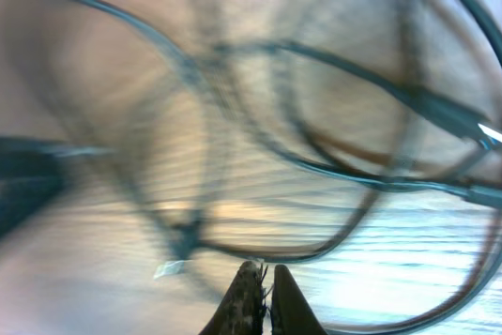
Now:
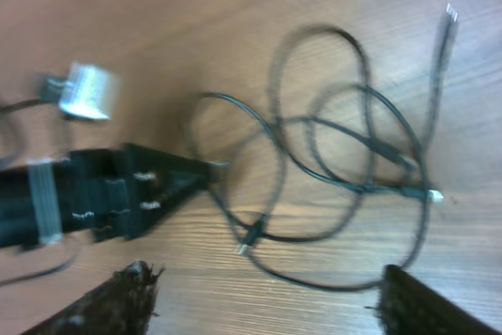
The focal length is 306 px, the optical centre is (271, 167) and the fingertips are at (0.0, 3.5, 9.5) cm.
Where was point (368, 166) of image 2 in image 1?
[400, 140]
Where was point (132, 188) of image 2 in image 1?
out of view
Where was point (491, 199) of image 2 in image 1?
out of view
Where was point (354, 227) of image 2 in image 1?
[362, 242]
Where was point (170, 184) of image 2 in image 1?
out of view
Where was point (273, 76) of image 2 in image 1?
out of view
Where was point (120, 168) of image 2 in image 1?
out of view
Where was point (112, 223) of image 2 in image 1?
out of view
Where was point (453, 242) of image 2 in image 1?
out of view
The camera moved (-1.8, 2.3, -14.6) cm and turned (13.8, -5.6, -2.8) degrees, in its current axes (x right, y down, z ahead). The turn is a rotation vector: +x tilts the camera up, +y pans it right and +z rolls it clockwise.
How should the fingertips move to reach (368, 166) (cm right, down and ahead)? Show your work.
In image 1: (400, 140)
Lens distortion: small
Corrected for the turn = (400, 140) rotated by (-13.8, 5.6, 2.8) degrees = (438, 222)
Shift in x = 438 − 368 = 70 px
Pixels from centre = 438 − 271 = 167 px
Depth = (focal length × move right − pixels from centre × move ahead) ÷ shift = (306 × (-1.8) − 167 × (-14.6)) ÷ 70 = (-550.8 − (-2438.2)) ÷ 70 = 1887.4 ÷ 70 = 27.0 cm
Right of the camera = (x − centre x) × depth ÷ focal length = (368 − 271) × 27.0 ÷ 306 = 8.6 cm
Down from the camera = (y − centre y) × depth ÷ focal length = (166 − 167) × 27.0 ÷ 306 = -0.1 cm
From the fingertips = (right, down, depth) − fingertips = (8.6, -0.1, 27.0) − (0.0, 3.5, 9.5) = (8.6, -3.6, 17.5) cm
Would the fingertips close on that exact spot? no
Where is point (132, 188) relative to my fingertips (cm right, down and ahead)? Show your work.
In image 1: out of view, so can't triangulate
Depth ≈ 20.7 cm
Right of the camera = (x − centre x) × depth ÷ focal length = (132 − 271) × 20.7 ÷ 306 = -9.4 cm
Down from the camera = (y − centre y) × depth ÷ focal length = (188 − 167) × 20.7 ÷ 306 = 1.4 cm
From the fingertips = (right, down, depth) − fingertips = (-9.4, 1.4, 20.7) − (0.0, 3.5, 9.5) = (-9.4, -2.1, 11.2) cm
Would the fingertips close on that exact spot? no
